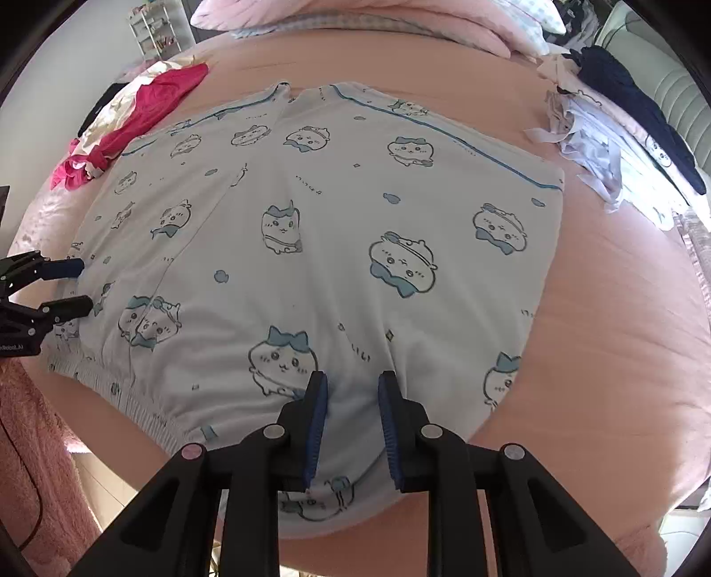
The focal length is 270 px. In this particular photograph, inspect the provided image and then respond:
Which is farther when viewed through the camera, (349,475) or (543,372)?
(543,372)

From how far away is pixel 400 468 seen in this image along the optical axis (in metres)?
0.065

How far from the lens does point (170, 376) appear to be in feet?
0.396

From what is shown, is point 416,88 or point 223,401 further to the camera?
point 416,88

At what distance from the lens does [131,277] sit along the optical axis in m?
0.142

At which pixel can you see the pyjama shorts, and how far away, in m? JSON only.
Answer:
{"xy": [320, 249], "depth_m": 0.142}

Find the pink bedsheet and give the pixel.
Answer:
(623, 333)

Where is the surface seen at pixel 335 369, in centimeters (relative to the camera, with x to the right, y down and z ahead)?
(-0.8, 2.7, 12.0)

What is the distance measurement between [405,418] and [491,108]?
327mm

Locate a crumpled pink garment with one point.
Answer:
[147, 111]

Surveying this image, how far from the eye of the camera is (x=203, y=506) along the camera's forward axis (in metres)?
0.049

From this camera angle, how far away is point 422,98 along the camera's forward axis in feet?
0.746

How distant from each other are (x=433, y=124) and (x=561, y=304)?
0.187 m

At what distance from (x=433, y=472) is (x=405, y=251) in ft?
0.348

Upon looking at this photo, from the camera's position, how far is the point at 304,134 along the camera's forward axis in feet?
0.670

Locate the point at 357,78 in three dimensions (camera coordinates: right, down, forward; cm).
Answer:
(0.5, -29.1, 25.6)

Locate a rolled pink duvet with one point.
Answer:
(415, 10)

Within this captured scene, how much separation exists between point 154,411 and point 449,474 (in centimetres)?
14.9

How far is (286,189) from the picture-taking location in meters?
0.161

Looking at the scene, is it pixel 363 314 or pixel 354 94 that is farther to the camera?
pixel 354 94

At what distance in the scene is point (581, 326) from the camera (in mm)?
129
